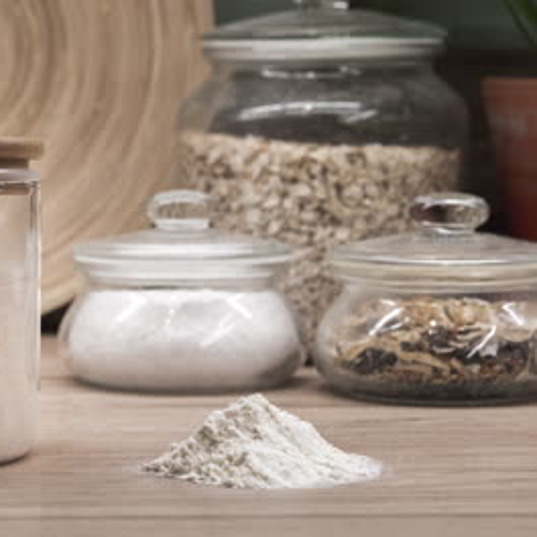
The estimate for the length of the pile of flour on table located at (261, 452) is 3.5 in.
The span of the glass jar with glass lid located at (182, 308) from edge to edge is 4.1 in.
The rolled oats located at (312, 198) is roughly 5.3 in across.
